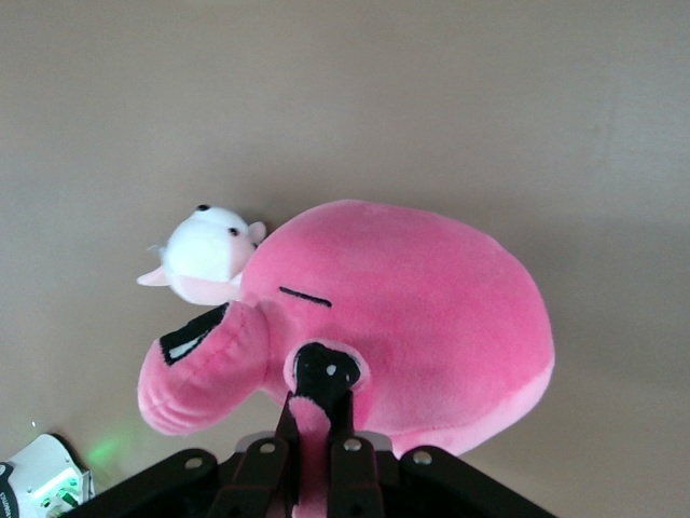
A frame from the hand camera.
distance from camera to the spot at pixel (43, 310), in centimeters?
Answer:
86.3 centimeters
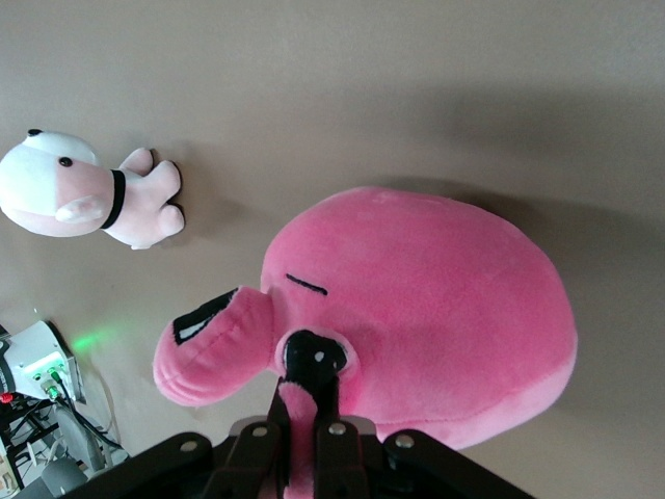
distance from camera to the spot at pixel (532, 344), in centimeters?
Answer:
19.1 centimeters
